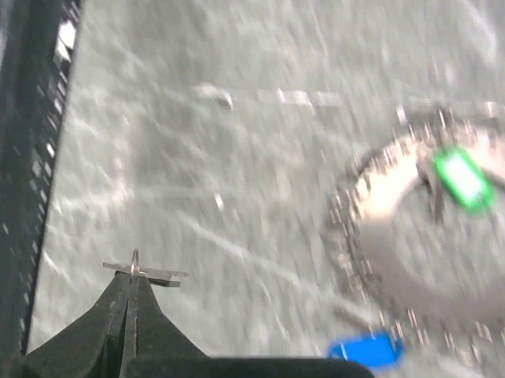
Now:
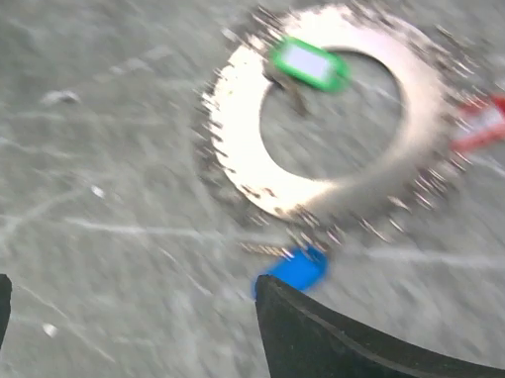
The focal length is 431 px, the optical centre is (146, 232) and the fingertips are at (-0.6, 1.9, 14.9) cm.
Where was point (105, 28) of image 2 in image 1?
[285, 48]
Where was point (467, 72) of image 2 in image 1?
out of view
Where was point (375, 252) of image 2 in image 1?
[446, 363]
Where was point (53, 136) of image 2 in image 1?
[194, 128]
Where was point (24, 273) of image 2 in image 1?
[116, 243]
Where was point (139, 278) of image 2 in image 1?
[228, 296]
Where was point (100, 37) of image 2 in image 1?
[277, 55]
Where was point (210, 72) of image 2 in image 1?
[370, 142]
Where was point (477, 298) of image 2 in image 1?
out of view
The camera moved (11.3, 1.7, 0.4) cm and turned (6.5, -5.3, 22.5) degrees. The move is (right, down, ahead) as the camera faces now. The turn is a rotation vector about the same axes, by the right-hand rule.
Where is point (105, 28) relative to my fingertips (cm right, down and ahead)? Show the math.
Match in image 1: (285, 48)
Lens distortion: small
Corrected for the turn = (285, 48) rotated by (-6.5, 5.3, -22.5) degrees = (250, 53)
Shift in x = 250 - 105 = 145 px
Pixels from centre = 250 - 146 = 104 px
Depth = (focal length * move right - pixels from centre * move ahead) / shift = (431 * 11.3 - 104 * 0.4) / 145 = (4870.3 - 41.6) / 145 = 4828.7 / 145 = 33.3 cm
Right of the camera = (x - centre x) * depth / focal length = (105 - 146) * 33.3 / 431 = -3.2 cm
Down from the camera = (y - centre y) * depth / focal length = (28 - 232) * 33.3 / 431 = -15.8 cm
Offset = (right, down, depth) - fingertips = (-3.2, -15.8, 33.3) - (-0.6, 1.9, 14.9) = (-2.6, -17.7, 18.4) cm
Would closing now pinch that exact spot? no
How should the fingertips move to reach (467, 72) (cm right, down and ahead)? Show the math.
Match in image 1: out of view, so can't triangulate
Depth by eye: about 24.5 cm
Right of the camera: about 18.5 cm
Down from the camera: about -9.2 cm
Offset = (right, down, depth) - fingertips = (18.5, -9.2, 24.5) - (-0.6, 1.9, 14.9) = (19.1, -11.1, 9.6) cm
Would closing now pinch that exact spot? no
